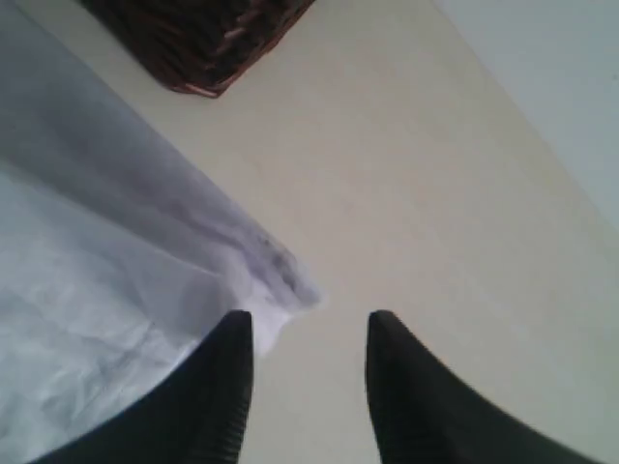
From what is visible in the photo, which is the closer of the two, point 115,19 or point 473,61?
point 115,19

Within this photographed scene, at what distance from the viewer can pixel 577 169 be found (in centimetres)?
42.2

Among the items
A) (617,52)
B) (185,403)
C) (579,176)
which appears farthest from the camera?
(579,176)

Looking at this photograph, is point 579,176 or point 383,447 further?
point 579,176

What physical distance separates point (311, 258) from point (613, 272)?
31.0cm

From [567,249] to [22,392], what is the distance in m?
0.398

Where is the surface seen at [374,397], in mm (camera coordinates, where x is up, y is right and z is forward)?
(-42, 15, 111)

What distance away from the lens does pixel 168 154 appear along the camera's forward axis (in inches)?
10.09

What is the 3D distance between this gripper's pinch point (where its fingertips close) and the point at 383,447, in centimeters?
3.0

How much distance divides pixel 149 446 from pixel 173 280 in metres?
0.185

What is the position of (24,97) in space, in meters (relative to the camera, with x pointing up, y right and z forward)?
(0.056, -0.134, 0.228)

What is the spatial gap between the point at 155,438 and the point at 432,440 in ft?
0.127

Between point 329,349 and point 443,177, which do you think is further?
point 443,177

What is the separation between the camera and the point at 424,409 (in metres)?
0.075

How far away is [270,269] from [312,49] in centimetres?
15.1

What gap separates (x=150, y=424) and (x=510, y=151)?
1.268ft

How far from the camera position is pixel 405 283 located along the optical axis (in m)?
0.315

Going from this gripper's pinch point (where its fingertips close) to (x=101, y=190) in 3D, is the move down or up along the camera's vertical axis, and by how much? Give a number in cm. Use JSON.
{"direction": "up", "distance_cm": 4.4}

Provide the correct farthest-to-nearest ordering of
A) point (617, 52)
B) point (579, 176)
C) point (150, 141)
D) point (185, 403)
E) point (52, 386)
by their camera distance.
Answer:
point (579, 176) > point (617, 52) > point (150, 141) > point (52, 386) > point (185, 403)

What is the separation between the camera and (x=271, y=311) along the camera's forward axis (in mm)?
265

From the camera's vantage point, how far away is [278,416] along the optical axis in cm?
25.3

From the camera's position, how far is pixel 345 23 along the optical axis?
1.108ft

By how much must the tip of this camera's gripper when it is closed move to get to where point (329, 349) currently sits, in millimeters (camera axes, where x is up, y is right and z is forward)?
(-46, 13, 157)

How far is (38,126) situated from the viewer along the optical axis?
0.747 ft

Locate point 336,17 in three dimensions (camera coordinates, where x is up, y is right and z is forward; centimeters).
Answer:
(13.7, 2.0, 33.4)

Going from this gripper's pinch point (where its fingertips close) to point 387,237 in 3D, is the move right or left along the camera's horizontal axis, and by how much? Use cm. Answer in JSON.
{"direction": "right", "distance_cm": 5.3}

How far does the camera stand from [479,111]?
15.28 inches
